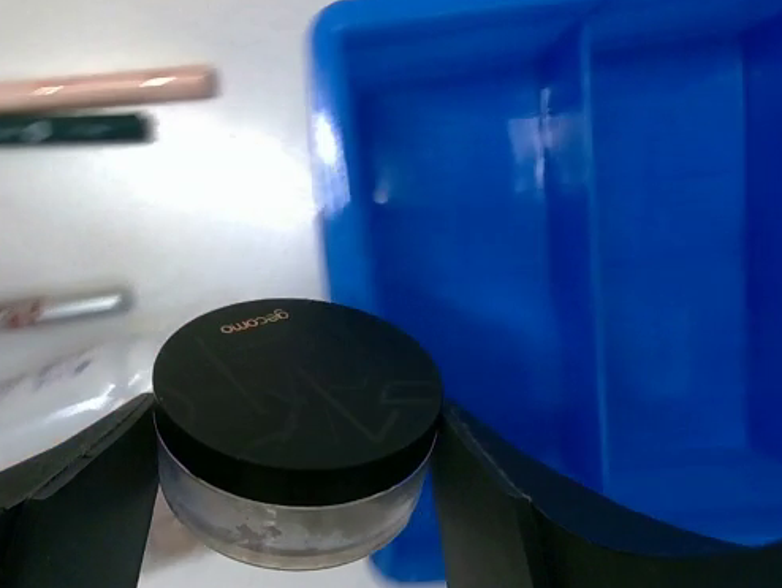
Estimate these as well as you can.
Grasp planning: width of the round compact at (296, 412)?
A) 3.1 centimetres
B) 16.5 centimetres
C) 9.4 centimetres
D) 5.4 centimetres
D)
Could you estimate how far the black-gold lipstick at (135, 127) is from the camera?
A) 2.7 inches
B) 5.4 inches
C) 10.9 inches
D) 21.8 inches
C)
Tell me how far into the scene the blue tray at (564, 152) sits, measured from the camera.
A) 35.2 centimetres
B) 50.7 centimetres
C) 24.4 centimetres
C)
